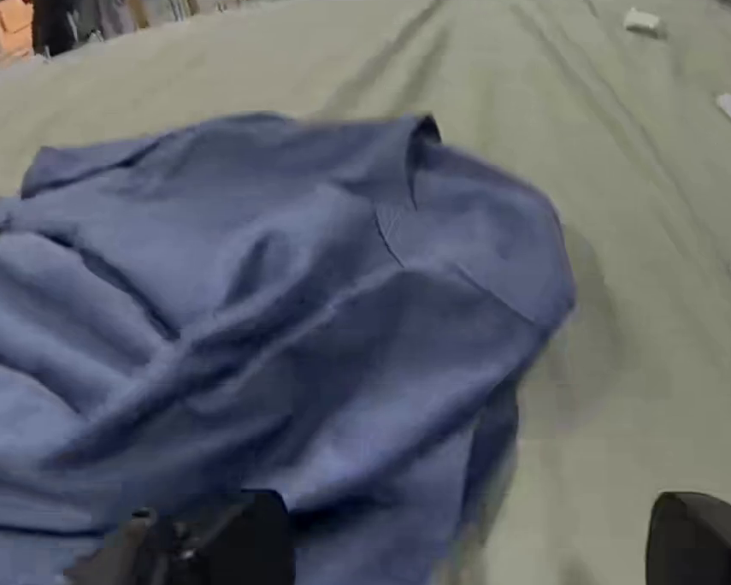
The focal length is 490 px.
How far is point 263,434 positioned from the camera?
153mm

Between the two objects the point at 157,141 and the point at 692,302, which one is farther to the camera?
the point at 157,141

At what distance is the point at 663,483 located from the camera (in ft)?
0.41

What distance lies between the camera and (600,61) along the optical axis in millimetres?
373

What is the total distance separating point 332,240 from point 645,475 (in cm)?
13.7

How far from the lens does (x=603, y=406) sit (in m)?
0.15

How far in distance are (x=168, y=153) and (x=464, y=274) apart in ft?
0.73

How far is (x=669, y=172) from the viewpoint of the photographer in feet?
0.79

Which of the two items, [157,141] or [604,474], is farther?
[157,141]

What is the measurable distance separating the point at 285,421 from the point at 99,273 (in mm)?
135

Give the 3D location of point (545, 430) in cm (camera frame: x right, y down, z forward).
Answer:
(5.8, 4.7, 15.0)

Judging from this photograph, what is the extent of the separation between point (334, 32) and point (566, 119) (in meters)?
0.34

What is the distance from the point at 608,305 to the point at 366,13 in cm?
56.3

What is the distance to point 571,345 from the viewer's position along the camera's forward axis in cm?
17.2

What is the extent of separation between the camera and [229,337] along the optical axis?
0.521 feet

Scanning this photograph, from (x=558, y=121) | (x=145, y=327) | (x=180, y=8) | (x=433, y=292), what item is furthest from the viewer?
(x=180, y=8)

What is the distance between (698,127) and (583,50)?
17.5cm

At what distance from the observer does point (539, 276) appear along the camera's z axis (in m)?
0.16

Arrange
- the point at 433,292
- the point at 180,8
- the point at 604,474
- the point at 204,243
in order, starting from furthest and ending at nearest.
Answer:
the point at 180,8 → the point at 204,243 → the point at 433,292 → the point at 604,474

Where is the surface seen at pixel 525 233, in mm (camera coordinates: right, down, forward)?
(61, -23, 177)

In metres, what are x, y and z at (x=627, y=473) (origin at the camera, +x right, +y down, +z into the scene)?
(0.081, 0.059, 0.132)

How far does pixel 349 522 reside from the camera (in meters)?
0.14

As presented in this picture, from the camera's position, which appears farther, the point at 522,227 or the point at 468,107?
the point at 468,107
